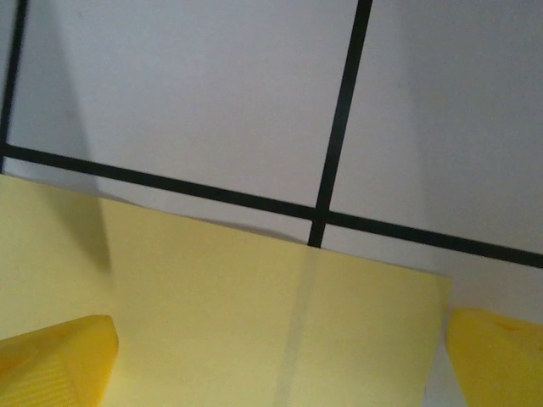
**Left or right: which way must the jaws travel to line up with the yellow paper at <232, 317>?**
left

